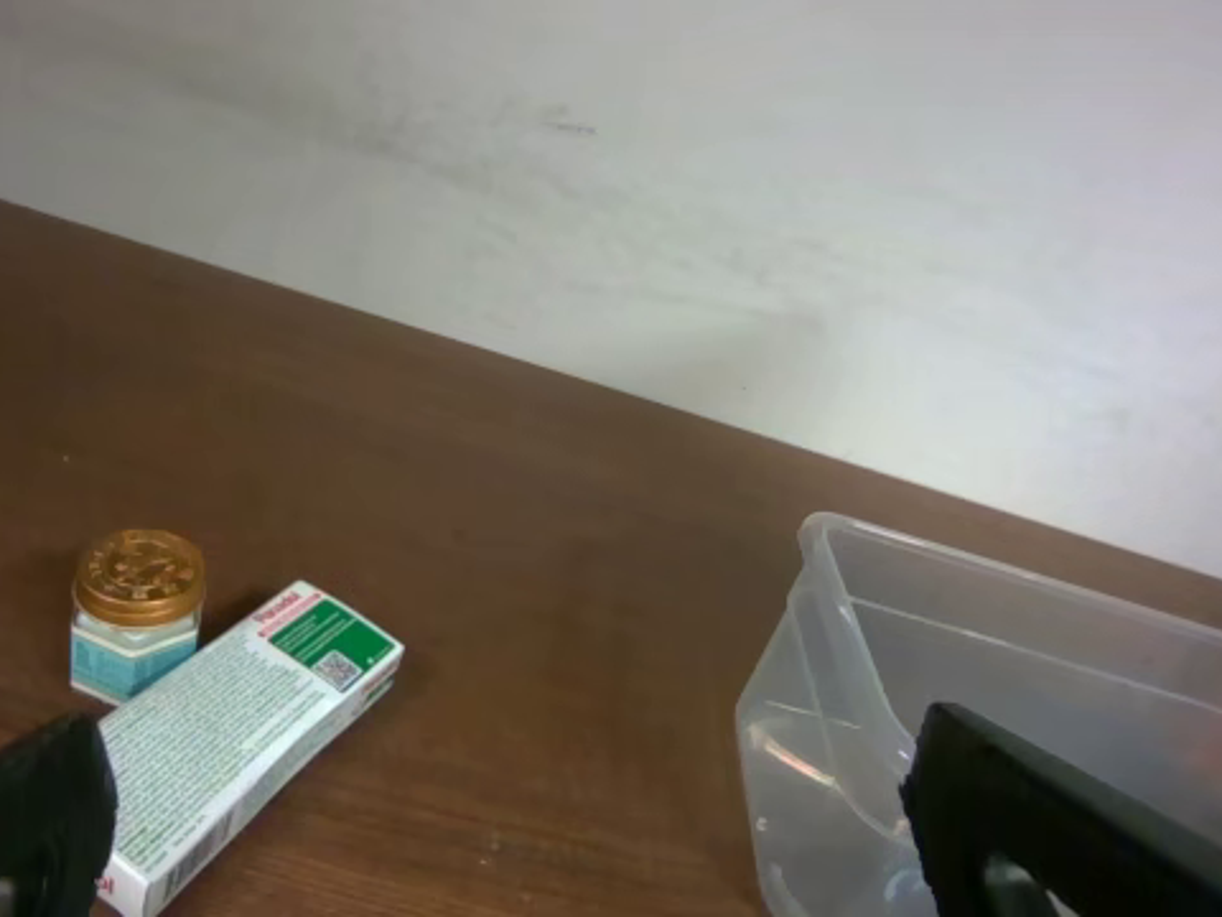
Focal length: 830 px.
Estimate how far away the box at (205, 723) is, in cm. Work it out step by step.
Actual size ≈ 5.0 cm
Edges: (163, 680), (273, 793)
Size in pixels = √((273 - 163)² + (793 - 680)²) = 158 px
Distance = focal length × actual size / size in pixels = 830 × 5.0 / 158 = 26.3 cm
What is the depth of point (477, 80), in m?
0.554
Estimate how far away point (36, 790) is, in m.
0.080
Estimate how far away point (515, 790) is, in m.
0.298
